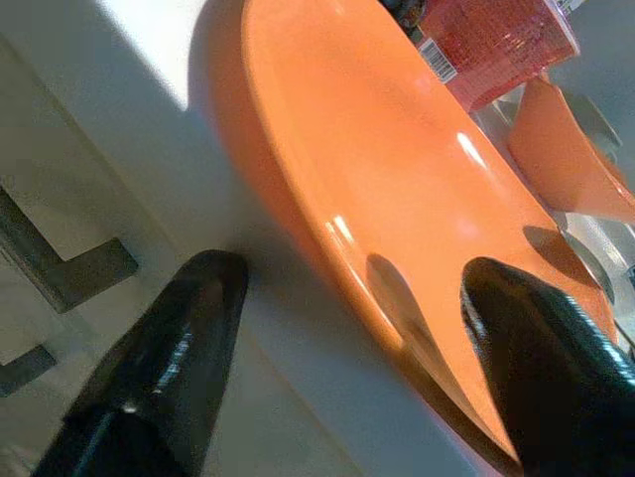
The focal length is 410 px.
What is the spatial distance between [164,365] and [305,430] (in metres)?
0.058

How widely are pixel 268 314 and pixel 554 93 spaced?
331 mm

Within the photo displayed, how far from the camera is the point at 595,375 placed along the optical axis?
0.060 meters

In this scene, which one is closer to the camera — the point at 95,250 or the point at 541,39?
the point at 95,250

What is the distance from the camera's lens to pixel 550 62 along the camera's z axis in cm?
26.2

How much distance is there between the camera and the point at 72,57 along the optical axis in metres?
0.091

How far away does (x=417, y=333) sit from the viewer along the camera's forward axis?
0.111 meters

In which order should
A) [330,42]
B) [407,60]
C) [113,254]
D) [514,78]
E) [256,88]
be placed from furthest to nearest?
1. [514,78]
2. [407,60]
3. [330,42]
4. [113,254]
5. [256,88]

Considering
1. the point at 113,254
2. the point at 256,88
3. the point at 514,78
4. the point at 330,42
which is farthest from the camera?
the point at 514,78

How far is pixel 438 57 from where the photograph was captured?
0.883 feet

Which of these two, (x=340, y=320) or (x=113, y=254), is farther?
(x=113, y=254)

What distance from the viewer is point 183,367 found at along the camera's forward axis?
6.4 cm

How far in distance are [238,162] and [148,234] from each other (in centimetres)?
4.6

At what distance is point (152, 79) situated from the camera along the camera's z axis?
8.5 centimetres

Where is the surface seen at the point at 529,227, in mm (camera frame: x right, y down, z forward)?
(123, -7, 239)

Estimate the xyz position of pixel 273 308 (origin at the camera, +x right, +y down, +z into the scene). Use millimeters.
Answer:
(-12, 17, 98)

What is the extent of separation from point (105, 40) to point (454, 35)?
23.6cm

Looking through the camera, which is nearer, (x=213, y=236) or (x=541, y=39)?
(x=213, y=236)

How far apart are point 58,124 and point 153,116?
3.2 cm

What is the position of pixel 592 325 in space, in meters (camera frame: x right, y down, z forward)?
(0.045, 0.014, 0.067)

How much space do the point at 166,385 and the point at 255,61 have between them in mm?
70

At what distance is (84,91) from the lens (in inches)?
3.68

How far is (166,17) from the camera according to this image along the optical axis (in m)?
0.093
